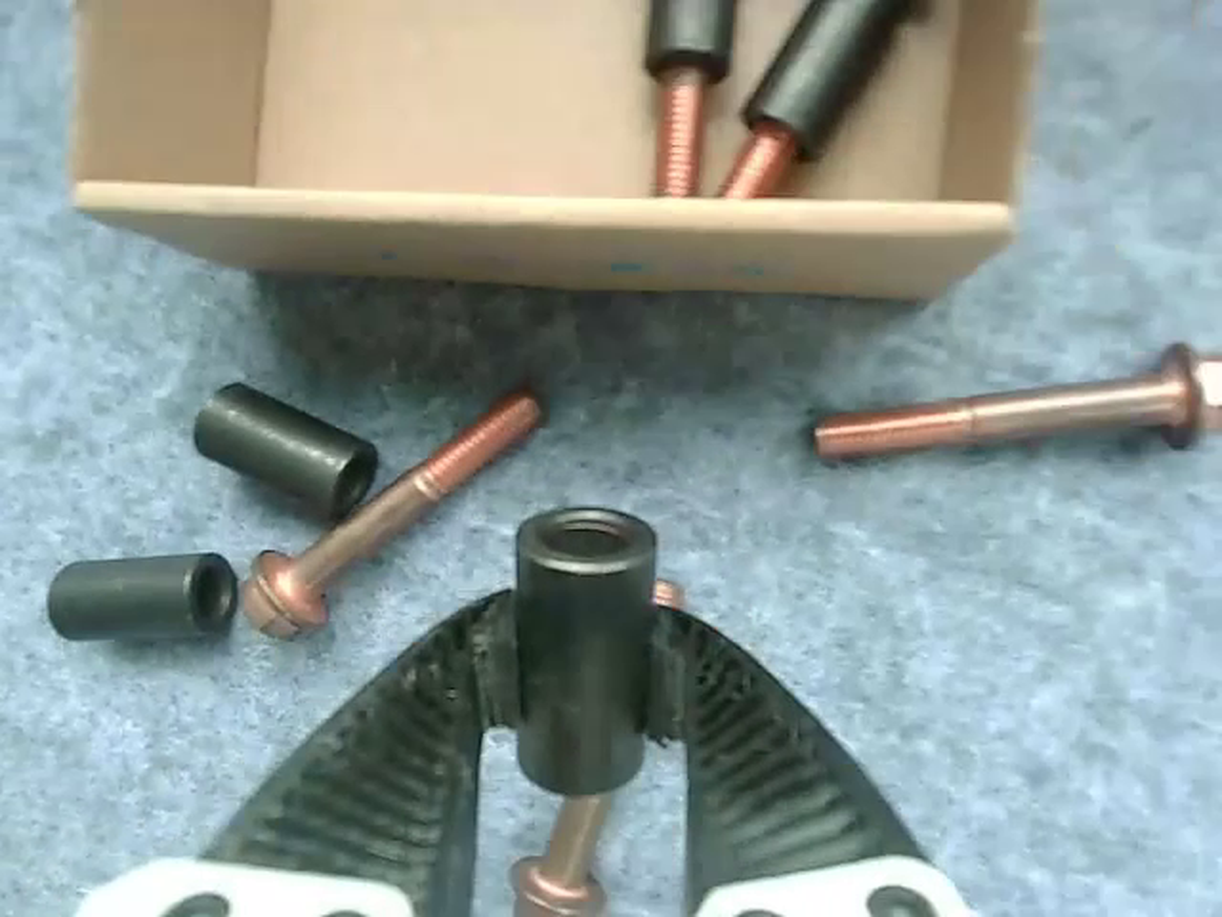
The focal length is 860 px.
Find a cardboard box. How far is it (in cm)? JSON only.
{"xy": [417, 138], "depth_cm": 18.8}
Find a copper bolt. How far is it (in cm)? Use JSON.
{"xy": [281, 593], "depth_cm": 18.0}
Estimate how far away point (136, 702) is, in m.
0.20
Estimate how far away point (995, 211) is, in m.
0.12
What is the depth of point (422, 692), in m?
0.10
